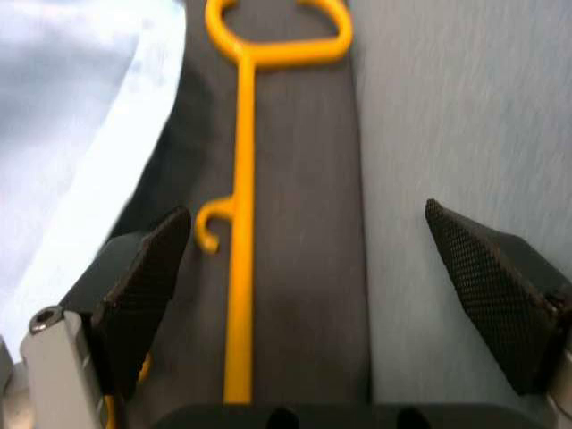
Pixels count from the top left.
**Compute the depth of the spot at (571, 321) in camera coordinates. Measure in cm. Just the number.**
6.9

